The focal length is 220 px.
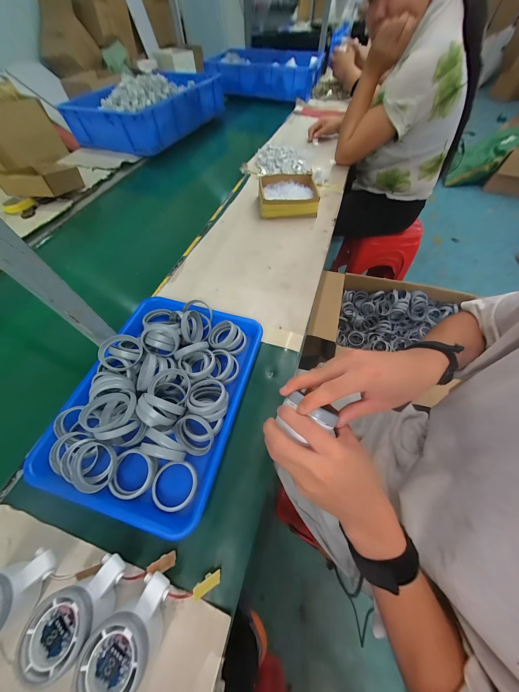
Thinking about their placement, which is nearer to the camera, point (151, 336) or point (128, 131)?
point (151, 336)

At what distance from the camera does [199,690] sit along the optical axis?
20.8cm

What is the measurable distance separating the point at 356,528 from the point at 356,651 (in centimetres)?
87.0

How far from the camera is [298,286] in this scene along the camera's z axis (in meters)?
0.48

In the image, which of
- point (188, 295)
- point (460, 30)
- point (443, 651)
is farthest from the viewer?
point (460, 30)

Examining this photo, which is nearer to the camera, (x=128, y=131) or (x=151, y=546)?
(x=151, y=546)

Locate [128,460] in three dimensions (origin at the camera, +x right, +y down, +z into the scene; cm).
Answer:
(-18.4, 16.0, 30.6)

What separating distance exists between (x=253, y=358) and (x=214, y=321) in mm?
108

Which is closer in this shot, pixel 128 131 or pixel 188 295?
pixel 188 295

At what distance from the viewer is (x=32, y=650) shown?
191 millimetres

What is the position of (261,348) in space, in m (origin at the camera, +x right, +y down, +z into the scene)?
(0.003, 0.005, 0.400)

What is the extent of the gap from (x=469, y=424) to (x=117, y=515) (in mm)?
449

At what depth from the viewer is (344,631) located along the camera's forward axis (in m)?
0.66

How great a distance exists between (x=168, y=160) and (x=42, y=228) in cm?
50.3

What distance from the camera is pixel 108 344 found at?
0.34 meters

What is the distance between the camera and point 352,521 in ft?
0.67

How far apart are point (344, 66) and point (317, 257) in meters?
0.83

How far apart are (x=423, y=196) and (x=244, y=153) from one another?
0.80m

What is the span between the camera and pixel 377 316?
0.83m

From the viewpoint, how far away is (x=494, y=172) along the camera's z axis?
1.58 metres

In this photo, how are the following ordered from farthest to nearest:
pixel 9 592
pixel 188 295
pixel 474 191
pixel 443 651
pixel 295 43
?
pixel 474 191
pixel 295 43
pixel 188 295
pixel 9 592
pixel 443 651

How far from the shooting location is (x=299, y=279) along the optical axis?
495 millimetres

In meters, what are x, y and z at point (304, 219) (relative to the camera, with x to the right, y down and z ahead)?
(0.123, -0.345, 0.595)
